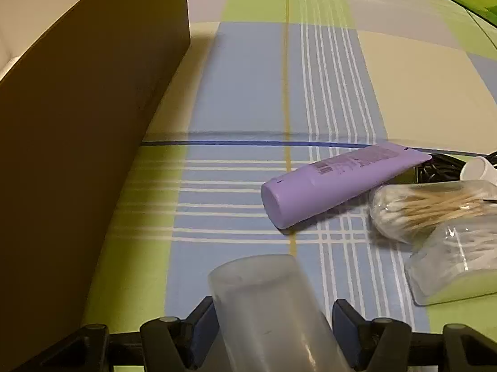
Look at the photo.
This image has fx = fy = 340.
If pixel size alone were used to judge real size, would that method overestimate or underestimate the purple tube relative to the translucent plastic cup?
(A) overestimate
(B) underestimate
(B)
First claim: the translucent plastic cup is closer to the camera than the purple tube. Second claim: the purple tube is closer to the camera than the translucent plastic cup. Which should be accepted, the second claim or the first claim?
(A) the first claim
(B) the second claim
(A)
